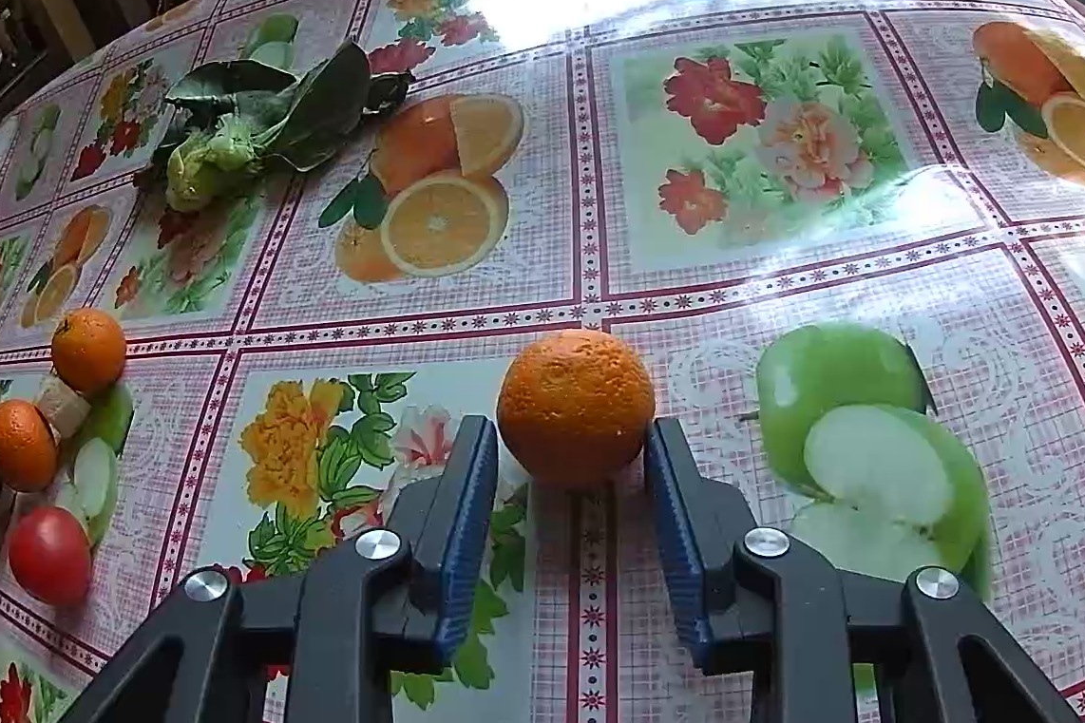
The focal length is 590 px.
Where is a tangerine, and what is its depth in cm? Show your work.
Location: (575, 398)
Endpoints: (513, 455), (638, 357)
Apparent size = sqrt((638 - 513)^2 + (455 - 357)^2) = 159 px
Real size: about 3.3 cm
Distance from the camera = focal length * real size / apparent size = 590 * 3.3 / 159 = 12.2 cm
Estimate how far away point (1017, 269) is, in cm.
12.5
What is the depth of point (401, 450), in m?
0.143
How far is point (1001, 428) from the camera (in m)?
0.101
